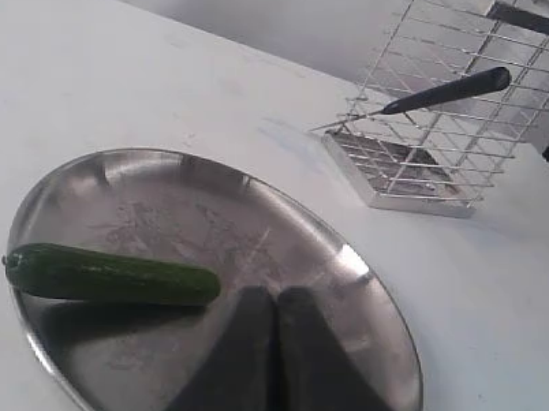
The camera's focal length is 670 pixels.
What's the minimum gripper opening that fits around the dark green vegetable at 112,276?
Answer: 25 mm.
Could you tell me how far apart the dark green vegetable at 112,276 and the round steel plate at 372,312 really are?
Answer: 183 mm.
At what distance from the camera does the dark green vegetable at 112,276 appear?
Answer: 340 mm.
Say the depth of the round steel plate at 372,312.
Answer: 442 mm.
